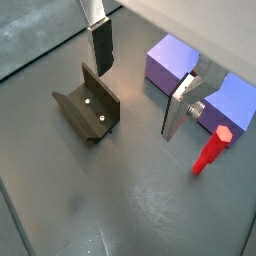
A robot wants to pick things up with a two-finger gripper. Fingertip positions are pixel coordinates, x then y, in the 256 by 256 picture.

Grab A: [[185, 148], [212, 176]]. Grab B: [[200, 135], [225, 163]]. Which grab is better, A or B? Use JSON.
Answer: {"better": "B", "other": "misses"}

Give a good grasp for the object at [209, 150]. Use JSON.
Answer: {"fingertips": [[201, 135], [225, 160]]}

